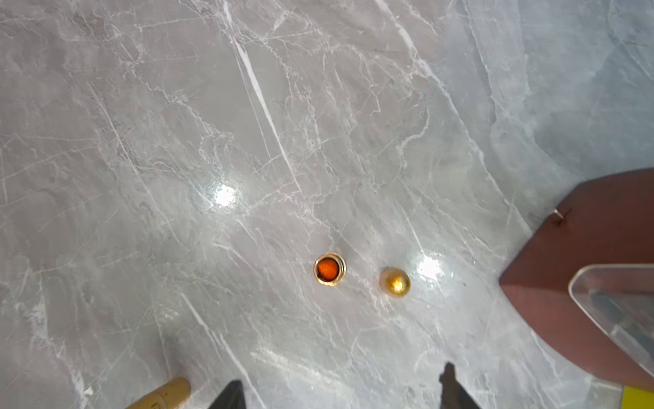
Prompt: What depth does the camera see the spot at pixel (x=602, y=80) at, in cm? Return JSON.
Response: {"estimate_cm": 25.0}

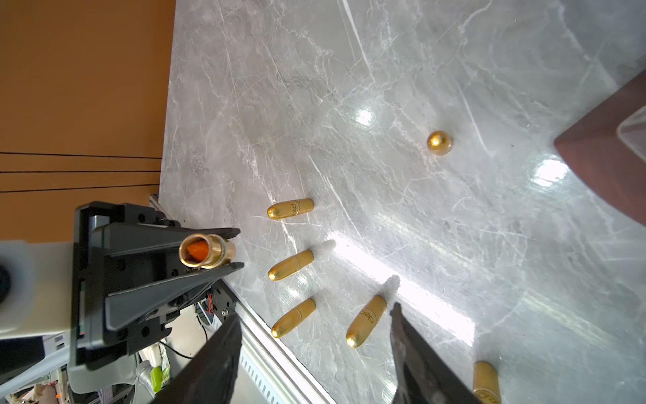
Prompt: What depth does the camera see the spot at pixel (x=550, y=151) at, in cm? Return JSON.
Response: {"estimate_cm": 17.4}

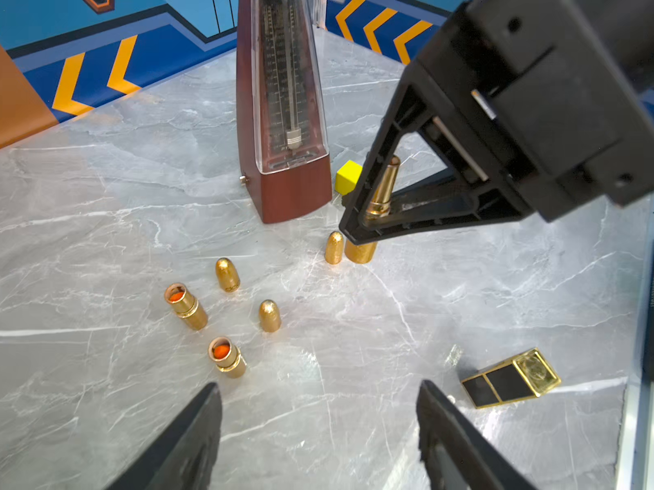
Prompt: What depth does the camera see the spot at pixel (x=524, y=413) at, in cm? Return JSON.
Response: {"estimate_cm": 24.2}

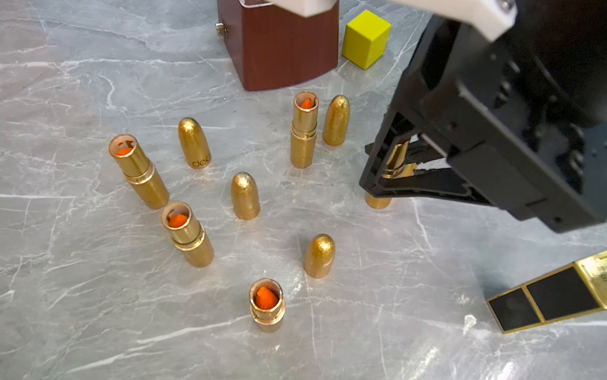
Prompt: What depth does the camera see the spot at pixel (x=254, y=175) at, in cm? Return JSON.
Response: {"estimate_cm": 25.3}

